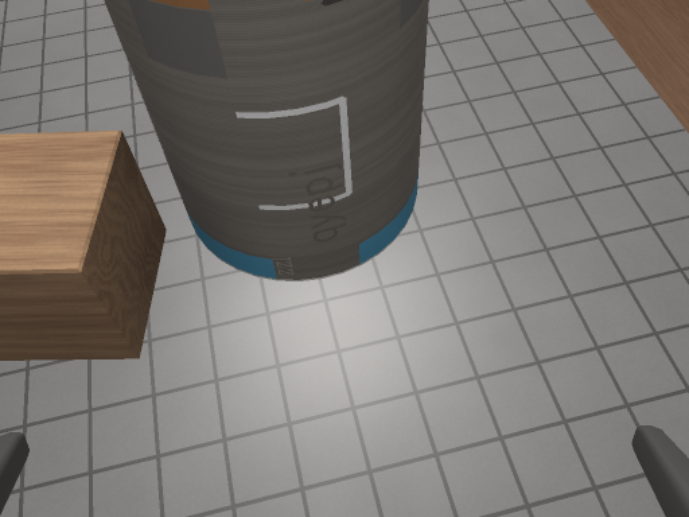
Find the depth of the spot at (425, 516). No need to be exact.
16 cm
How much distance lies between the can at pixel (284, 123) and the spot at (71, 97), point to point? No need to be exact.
14 cm
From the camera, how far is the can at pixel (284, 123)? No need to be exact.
14 cm
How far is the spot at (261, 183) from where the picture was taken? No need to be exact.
16 cm
